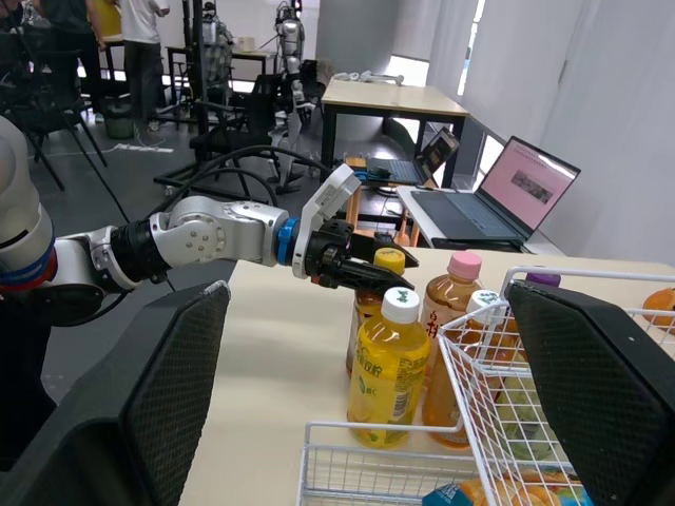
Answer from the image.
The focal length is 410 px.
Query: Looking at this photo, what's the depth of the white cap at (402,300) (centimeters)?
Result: approx. 32.6 cm
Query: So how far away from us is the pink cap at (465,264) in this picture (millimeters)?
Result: approx. 383 mm
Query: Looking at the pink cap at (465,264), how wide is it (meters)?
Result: approx. 0.028 m
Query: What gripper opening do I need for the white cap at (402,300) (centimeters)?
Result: approx. 2.9 cm
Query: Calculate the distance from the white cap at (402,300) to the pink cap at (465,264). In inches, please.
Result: approx. 3.7 in
